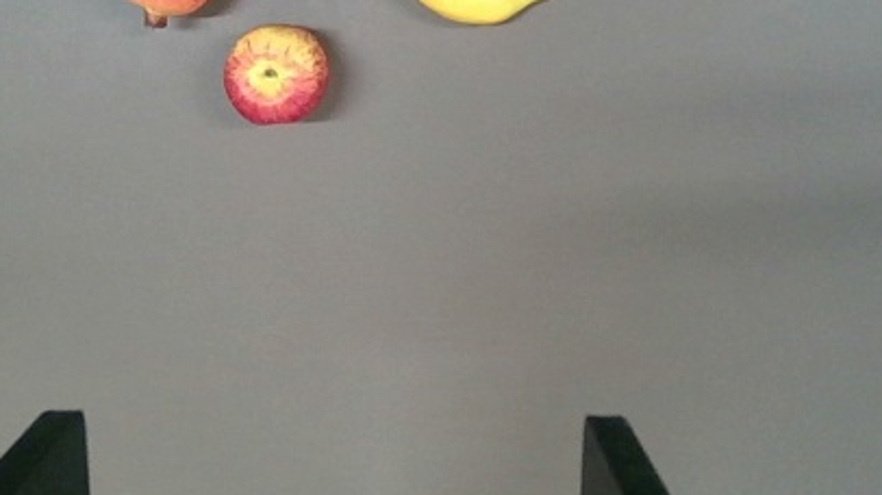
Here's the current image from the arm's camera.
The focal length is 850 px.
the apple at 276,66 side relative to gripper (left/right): left
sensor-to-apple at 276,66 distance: 58.2 cm
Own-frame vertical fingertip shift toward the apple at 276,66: up
